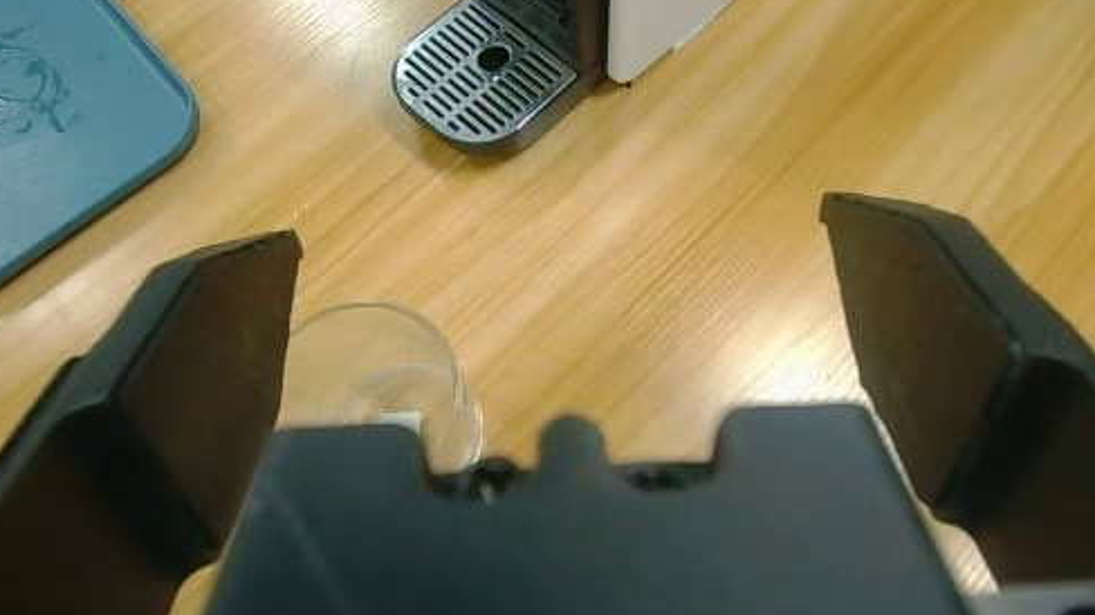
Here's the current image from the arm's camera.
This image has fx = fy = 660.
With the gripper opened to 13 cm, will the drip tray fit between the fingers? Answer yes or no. Yes
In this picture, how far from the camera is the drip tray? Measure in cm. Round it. Depth: 35 cm.
